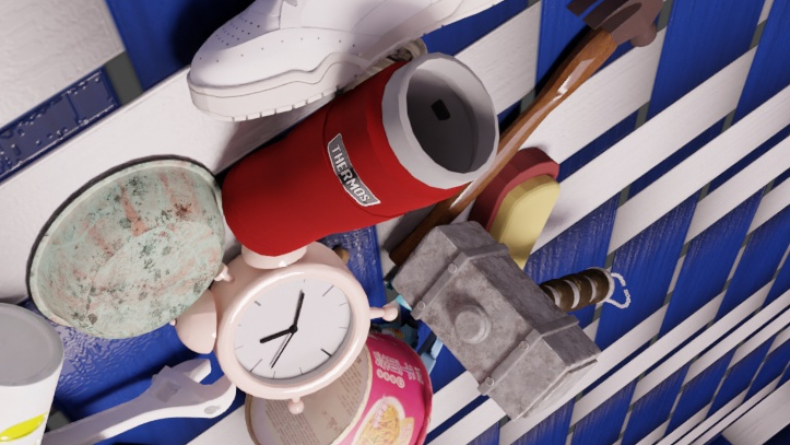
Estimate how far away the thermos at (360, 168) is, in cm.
65.3
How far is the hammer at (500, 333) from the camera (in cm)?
97.7
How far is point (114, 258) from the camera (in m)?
0.689
